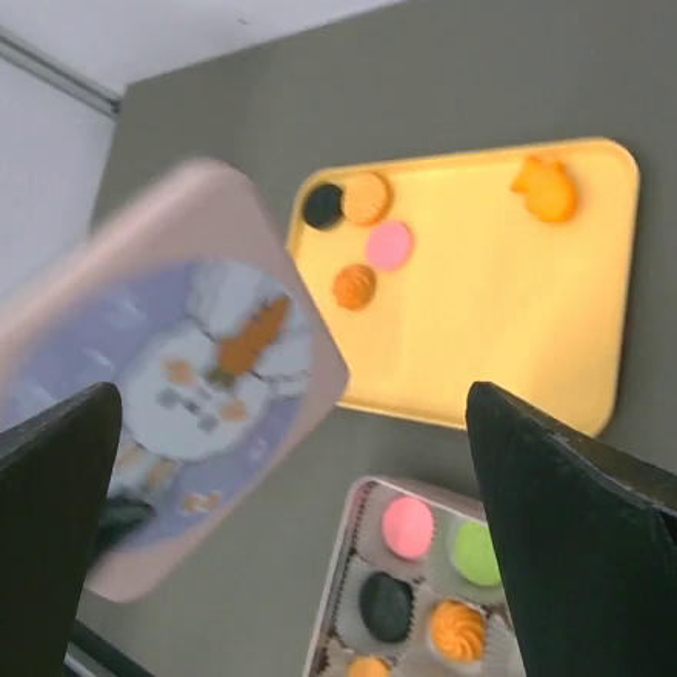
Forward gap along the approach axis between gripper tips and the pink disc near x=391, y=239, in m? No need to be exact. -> Roughly 0.31 meters ahead of the tips.
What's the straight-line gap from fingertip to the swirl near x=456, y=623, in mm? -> Around 330 millimeters, I'd say.
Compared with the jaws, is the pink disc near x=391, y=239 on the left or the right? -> Looks like right.
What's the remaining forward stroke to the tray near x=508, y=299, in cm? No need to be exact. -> Approximately 22 centimeters.
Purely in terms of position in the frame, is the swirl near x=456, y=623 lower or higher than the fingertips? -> In the frame, the swirl near x=456, y=623 appears lower than the fingertips.
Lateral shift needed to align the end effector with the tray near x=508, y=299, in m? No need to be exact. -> From here, 0.16 meters to the right.
